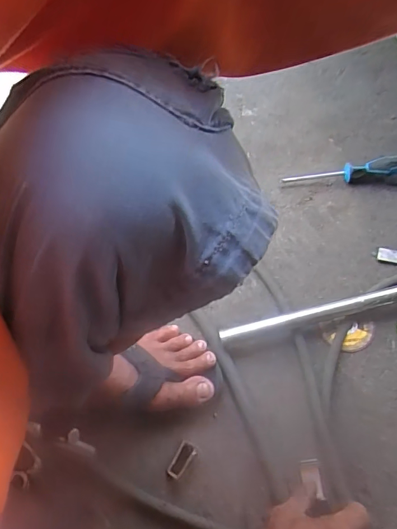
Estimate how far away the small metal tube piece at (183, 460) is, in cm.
48.1
